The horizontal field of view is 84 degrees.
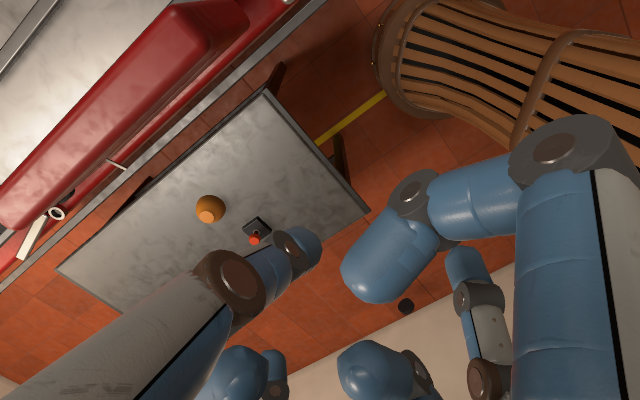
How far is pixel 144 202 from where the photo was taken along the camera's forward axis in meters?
1.347

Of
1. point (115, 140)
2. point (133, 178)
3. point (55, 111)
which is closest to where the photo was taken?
point (115, 140)

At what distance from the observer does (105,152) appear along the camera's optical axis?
471 mm

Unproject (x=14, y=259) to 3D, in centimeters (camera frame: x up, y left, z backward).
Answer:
(-25.9, 132.7, -155.2)

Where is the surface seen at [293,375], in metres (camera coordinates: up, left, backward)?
(-1.577, 0.238, -3.210)

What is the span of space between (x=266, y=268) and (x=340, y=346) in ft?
10.460

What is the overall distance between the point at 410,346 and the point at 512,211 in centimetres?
284.6

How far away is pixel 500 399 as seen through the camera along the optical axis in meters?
0.159

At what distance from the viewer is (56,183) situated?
47.7cm

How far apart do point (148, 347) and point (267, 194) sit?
1280 mm

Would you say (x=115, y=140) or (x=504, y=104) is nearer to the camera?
(x=115, y=140)

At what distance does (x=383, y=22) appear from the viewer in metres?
1.678

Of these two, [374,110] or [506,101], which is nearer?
[506,101]

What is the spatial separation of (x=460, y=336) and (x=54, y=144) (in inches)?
101.71

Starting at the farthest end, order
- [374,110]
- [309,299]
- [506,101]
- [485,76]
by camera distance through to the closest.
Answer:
[309,299], [374,110], [485,76], [506,101]

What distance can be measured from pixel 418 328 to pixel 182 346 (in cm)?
290.8

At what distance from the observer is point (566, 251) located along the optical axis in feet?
0.202

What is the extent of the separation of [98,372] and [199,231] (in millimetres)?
1435

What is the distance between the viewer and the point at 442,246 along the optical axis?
11.2 centimetres

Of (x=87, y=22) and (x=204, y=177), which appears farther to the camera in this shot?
(x=204, y=177)

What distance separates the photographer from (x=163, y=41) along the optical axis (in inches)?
15.30

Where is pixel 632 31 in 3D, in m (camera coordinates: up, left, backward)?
(0.854, -1.584, -1.811)

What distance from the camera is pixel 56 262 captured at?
2558 millimetres
